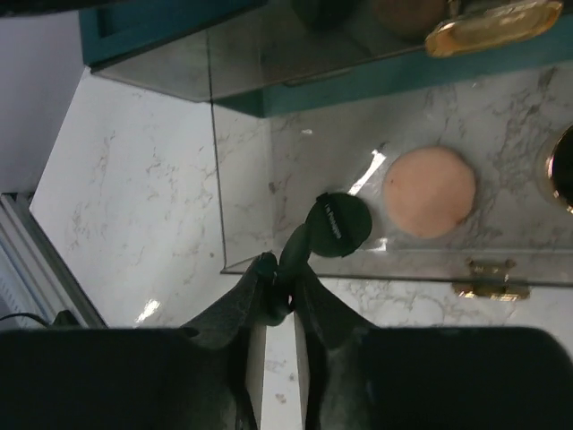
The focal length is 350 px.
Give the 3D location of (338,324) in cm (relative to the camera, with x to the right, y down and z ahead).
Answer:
(1.2, 2.5, 7.9)

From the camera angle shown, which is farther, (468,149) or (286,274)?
(468,149)

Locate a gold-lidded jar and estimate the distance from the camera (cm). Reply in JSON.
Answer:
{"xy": [564, 171], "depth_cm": 16.6}

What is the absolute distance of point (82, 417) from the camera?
0.030 metres

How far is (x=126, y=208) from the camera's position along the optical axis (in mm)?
397

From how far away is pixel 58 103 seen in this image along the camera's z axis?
0.457m

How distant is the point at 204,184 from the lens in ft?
1.120

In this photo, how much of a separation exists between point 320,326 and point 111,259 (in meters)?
0.402

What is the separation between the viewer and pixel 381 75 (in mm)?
250

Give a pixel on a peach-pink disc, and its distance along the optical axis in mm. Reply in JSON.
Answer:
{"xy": [430, 193], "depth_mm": 224}

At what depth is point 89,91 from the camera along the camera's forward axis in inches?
16.30

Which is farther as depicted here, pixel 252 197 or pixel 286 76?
pixel 252 197

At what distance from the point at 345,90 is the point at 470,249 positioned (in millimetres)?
145

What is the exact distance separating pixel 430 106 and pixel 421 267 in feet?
0.372

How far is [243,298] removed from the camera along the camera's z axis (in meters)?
0.098

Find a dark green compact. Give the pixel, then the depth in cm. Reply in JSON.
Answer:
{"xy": [295, 255], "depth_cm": 13.2}

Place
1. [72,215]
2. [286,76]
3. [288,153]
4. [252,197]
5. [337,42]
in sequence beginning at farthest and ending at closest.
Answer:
1. [72,215]
2. [252,197]
3. [288,153]
4. [286,76]
5. [337,42]

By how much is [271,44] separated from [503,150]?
0.167m

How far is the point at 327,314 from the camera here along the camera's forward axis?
8.6 cm

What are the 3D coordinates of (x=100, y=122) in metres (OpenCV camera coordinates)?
(-0.216, -0.110, 0.409)
